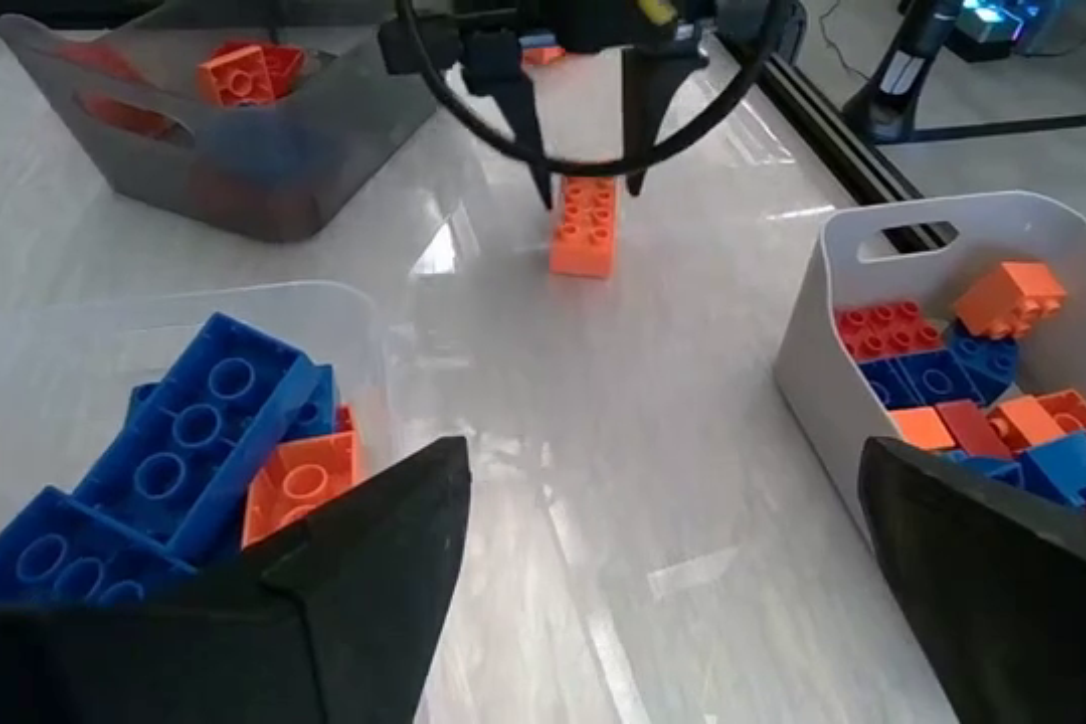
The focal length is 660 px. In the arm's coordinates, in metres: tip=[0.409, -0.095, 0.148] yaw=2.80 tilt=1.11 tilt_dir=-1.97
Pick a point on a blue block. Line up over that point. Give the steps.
Blue block: at (165, 481)
Spot straight below the gripper: (577, 716)
Gap right in the picture ≈ -0.125 m
Gap up in the picture ≈ 0.039 m
Picture right, in the arm's axes = (cos(yaw), sin(yaw)) = (cos(2.80), sin(2.80)) = (-0.942, 0.335)
Picture up, in the arm's axes = (-sin(yaw), cos(yaw)) = (-0.335, -0.942)
Move = gap right × picture right + gap up × picture up = -0.125 × (-0.942, 0.335) + 0.039 × (-0.335, -0.942) = (0.105, -0.079) m
Goal = tip + move = (0.409, -0.095) + (0.105, -0.079) = (0.514, -0.174) m
Distance to move = √(0.105² + (-0.079)²) = 0.131 m
Lined up before the move (within 0.02 m)? 0.131 ≥ 0.02, so no
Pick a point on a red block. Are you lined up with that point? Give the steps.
Red block: at (970, 429)
Spot straight below the gripper: (577, 716)
Gap right in the picture ≈ 0.157 m
Gap up in the picture ≈ 0.104 m
Picture right, in the arm's axes = (cos(yaw), sin(yaw)) = (cos(2.80), sin(2.80)) = (-0.942, 0.335)
Picture up, in the arm's axes = (-sin(yaw), cos(yaw)) = (-0.335, -0.942)
Move = gap right × picture right + gap up × picture up = 0.157 × (-0.942, 0.335) + 0.104 × (-0.335, -0.942) = (-0.183, -0.045) m
Goal = tip + move = (0.409, -0.095) + (-0.183, -0.045) = (0.226, -0.140) m
Distance to move = √((-0.183)² + (-0.045)²) = 0.188 m
Lined up (within 0.02 m)? 0.188 ≥ 0.02, so no
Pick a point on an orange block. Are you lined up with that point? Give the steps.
Orange block: at (582, 258)
Spot straight below the gripper: (577, 716)
Gap right in the picture ≈ -0.006 m
Gap up in the picture ≈ 0.210 m
Picture right, in the arm's axes = (cos(yaw), sin(yaw)) = (cos(2.80), sin(2.80)) = (-0.942, 0.335)
Picture up, in the arm's axes = (-sin(yaw), cos(yaw)) = (-0.335, -0.942)
Move = gap right × picture right + gap up × picture up = -0.006 × (-0.942, 0.335) + 0.210 × (-0.335, -0.942) = (-0.065, -0.200) m
Goal = tip + move = (0.409, -0.095) + (-0.065, -0.200) = (0.344, -0.295) m
Distance to move = √((-0.065)² + (-0.200)²) = 0.210 m
Lined up (within 0.02 m)? 0.210 ≥ 0.02, so no
